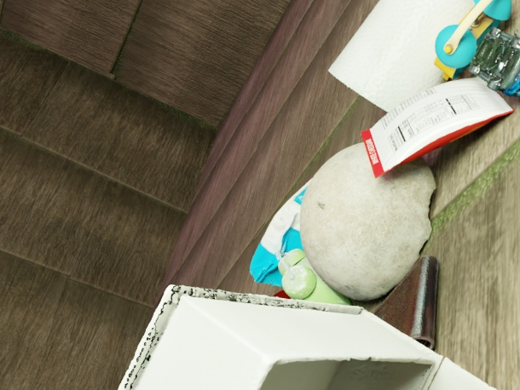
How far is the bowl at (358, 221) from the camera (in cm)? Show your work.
Endpoints: (360, 142), (360, 301)
Real span ≈ 16.9 cm
Span in the image = 301 − 142 = 159 px
Focal length ≈ 780 px
Depth = focal length × real span ÷ span in the image = 780 × 16.9 ÷ 159 = 82.9 cm
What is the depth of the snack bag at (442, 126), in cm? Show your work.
Endpoints: (367, 154), (496, 92)
Real span ≈ 14.5 cm
Span in the image = √((496 − 367)² + (154 − 92)²) = 143 px
Depth = focal length × real span ÷ span in the image = 780 × 14.5 ÷ 143 = 79.1 cm
